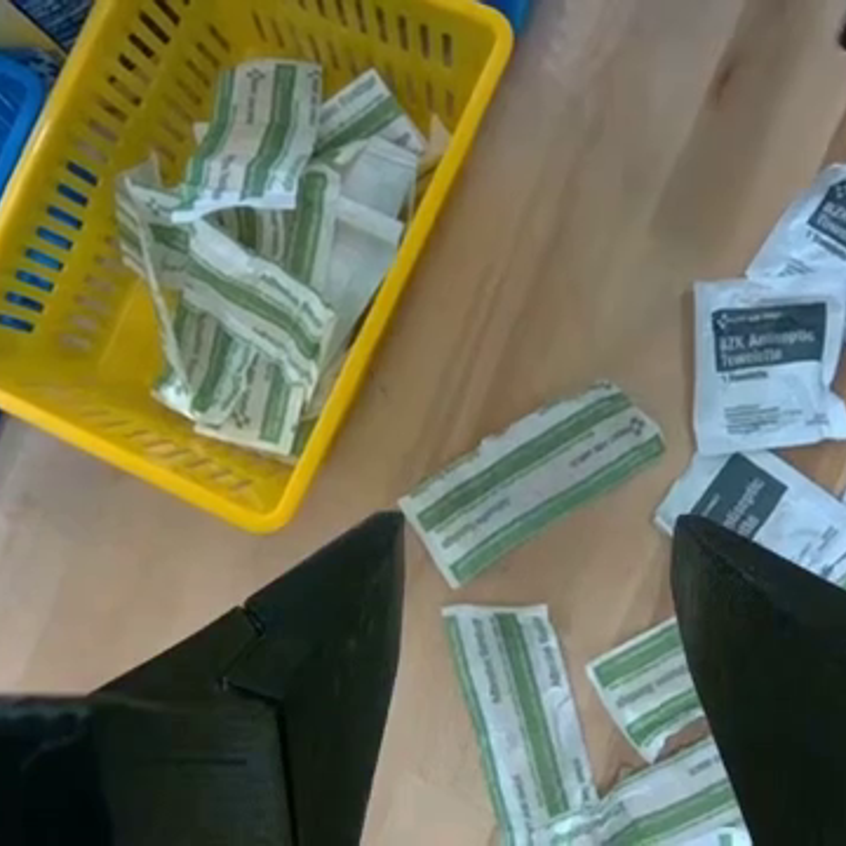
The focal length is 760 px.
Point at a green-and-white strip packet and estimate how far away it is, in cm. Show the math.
Position in the image: (558, 459)
Opposite edges: (425, 543), (636, 407)
Apparent size = sqrt((636 - 425)^2 + (543 - 407)^2) = 251 px
Real size ≈ 8.1 cm
Distance = focal length * real size / apparent size = 760 * 8.1 / 251 = 24.5 cm
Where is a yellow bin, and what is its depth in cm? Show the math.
Position in the image: (45, 344)
Opposite edges: (45, 114), (403, 286)
Apparent size = sqrt((403 - 45)^2 + (286 - 114)^2) = 397 px
Real size ≈ 11.3 cm
Distance = focal length * real size / apparent size = 760 * 11.3 / 397 = 21.6 cm
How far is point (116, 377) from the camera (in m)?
0.26
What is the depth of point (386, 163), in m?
0.24
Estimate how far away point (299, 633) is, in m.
0.07
